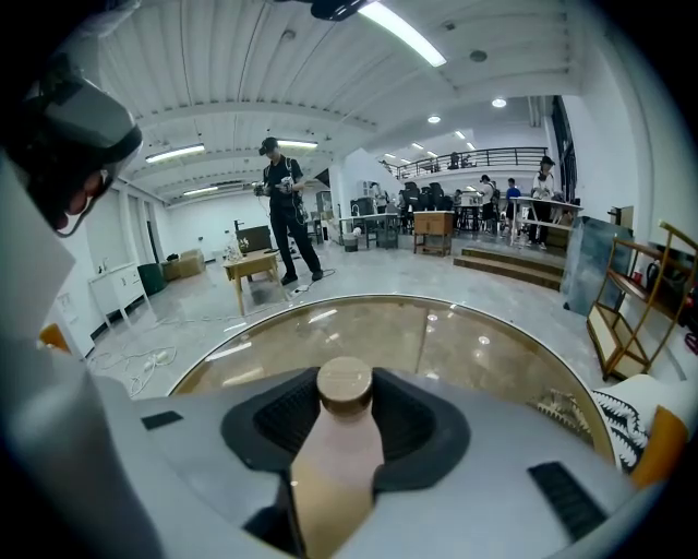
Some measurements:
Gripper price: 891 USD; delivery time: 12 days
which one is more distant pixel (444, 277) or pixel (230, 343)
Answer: pixel (444, 277)
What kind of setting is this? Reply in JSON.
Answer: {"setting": "large indoor workspace"}
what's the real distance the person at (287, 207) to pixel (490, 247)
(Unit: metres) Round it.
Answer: approximately 2.8 metres
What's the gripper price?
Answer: 891 USD
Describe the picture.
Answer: A fisheye view shows a gripper holding a capped bottle over a round, shiny tabletop, with several people and various tables in a large white room behind it.
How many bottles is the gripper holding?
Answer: Just one
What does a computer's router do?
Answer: A router forwards data between networks, such as a home network and the internet.
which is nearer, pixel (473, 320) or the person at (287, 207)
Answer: pixel (473, 320)
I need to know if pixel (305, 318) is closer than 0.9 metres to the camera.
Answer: yes
